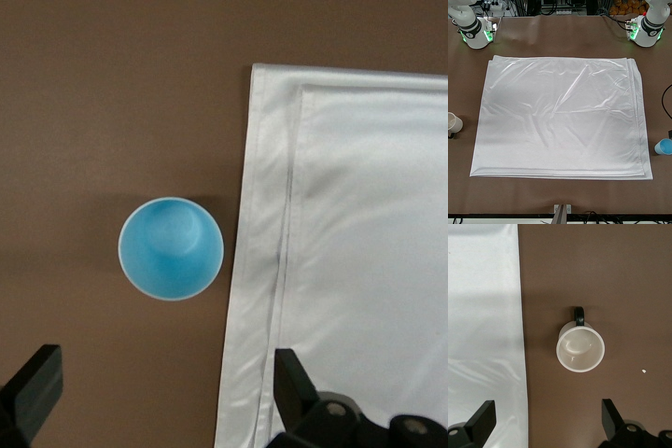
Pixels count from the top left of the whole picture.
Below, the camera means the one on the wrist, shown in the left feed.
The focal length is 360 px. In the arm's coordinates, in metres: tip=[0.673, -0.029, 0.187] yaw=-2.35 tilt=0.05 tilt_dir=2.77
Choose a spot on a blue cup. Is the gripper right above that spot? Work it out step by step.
Blue cup: pixel (171, 247)
Where the gripper would land: (175, 286)
Offset right in the image ≈ -0.004 m
Offset up in the image ≈ 0.018 m
Image right, in the arm's axes = (cos(yaw), sin(yaw)) = (cos(-2.35), sin(-2.35)) = (-0.703, -0.711)
Image up, in the arm's axes = (-sin(yaw), cos(yaw)) = (0.711, -0.703)
Move = offset right · image right + offset up · image up = -0.004 · (-0.703, -0.711) + 0.018 · (0.711, -0.703) = (0.016, -0.010) m
New position = tip + move = (0.673, -0.029) + (0.016, -0.010) = (0.689, -0.039) m
Length of the move = √(0.016² + (-0.010)²) = 0.019 m
Lined up (within 0.02 m)? 0.019 < 0.02, so yes
